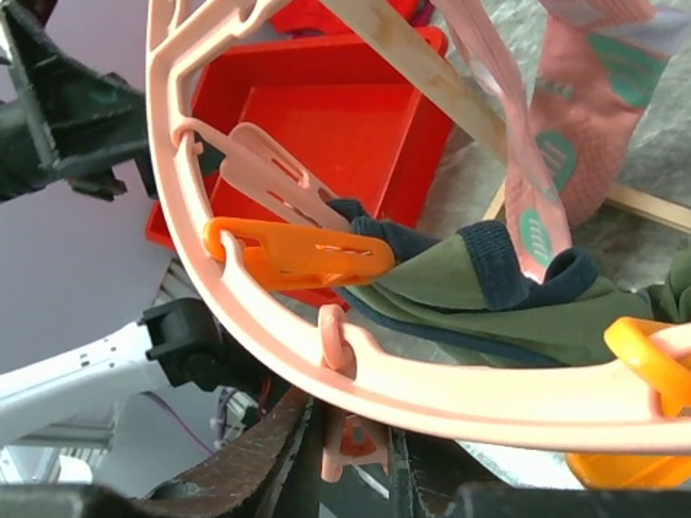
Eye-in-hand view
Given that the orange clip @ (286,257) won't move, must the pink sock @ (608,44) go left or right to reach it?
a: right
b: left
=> b
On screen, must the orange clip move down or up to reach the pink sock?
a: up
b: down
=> a
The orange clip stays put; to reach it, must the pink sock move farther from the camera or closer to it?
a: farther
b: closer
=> b
